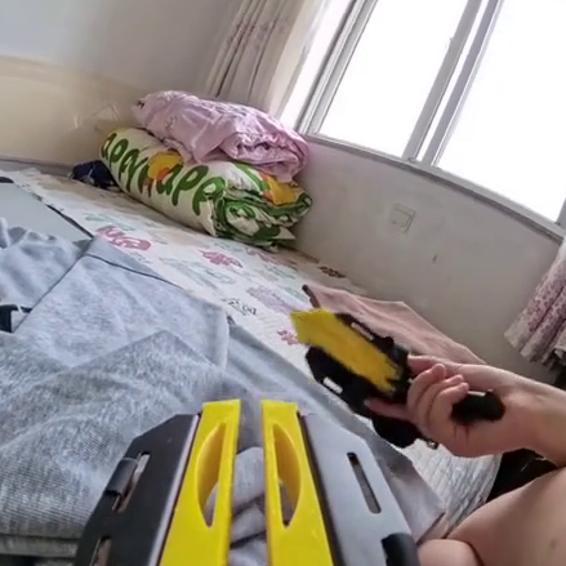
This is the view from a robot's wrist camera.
depth of the spot at pixel (408, 210) = 1.53 metres
camera-to-spot at pixel (285, 156) distance = 1.68 metres
the spot at pixel (521, 226) z distance from camera = 1.23 metres
the spot at pixel (157, 259) distance to camera = 0.81 metres
distance from camera to the spot at pixel (455, 173) = 1.65 metres
the spot at pixel (102, 129) z distance from camera = 2.06 metres
the spot at pixel (455, 173) ↔ the spot at pixel (102, 129) distance = 1.97 metres
